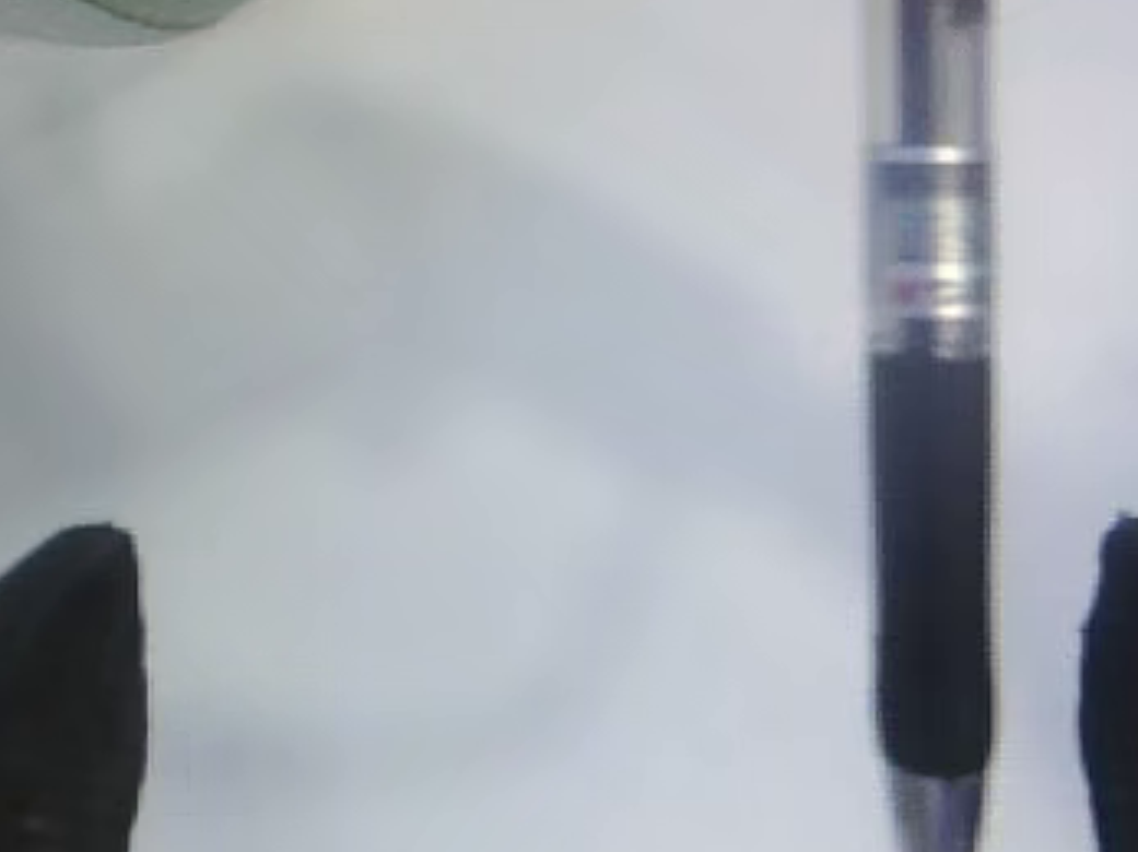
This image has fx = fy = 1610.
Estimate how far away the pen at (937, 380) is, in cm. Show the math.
Real size ≈ 1.0 cm
Endpoints: (870, 380), (988, 380)
Size in the image = 988 - 870 = 118 px
Distance = focal length * real size / size in the image = 1610 * 1.0 / 118 = 13.6 cm
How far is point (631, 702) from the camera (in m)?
0.43
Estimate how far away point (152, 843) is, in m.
0.37
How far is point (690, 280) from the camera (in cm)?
49.7
